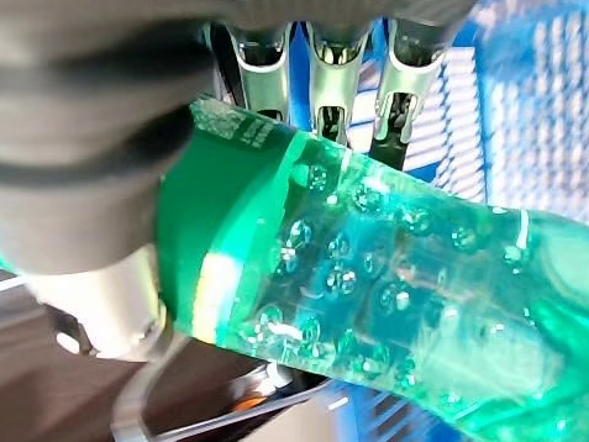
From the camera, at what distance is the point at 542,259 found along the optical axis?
0.328 ft

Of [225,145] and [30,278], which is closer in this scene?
[30,278]

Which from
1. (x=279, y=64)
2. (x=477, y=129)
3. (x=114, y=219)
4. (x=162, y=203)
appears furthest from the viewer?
(x=477, y=129)

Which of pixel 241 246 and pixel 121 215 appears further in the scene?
pixel 241 246

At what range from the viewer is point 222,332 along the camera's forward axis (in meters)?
0.094

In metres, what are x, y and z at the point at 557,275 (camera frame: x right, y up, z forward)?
(0.063, -0.013, 0.098)

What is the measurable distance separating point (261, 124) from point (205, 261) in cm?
3.7

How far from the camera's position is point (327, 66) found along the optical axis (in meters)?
0.133

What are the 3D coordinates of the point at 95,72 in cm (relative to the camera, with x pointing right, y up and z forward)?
(-2.4, 1.8, 4.5)

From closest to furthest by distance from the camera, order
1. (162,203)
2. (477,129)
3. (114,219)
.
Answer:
(114,219) → (162,203) → (477,129)

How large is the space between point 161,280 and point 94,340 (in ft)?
0.064

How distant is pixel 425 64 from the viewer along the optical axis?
0.412ft

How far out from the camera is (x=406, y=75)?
0.426 feet

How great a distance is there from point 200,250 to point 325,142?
0.040 m

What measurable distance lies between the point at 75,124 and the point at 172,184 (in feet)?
0.136

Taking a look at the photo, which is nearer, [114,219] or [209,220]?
[114,219]

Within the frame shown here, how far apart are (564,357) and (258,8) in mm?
99

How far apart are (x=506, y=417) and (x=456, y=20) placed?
93 mm

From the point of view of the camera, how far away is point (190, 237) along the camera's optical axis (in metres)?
0.088

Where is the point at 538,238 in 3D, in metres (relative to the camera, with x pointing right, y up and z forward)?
(0.061, -0.005, 0.102)

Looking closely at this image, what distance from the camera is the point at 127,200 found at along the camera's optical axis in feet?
0.193

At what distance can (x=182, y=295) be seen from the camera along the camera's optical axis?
0.304 ft

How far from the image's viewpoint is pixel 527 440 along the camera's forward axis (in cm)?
9.4
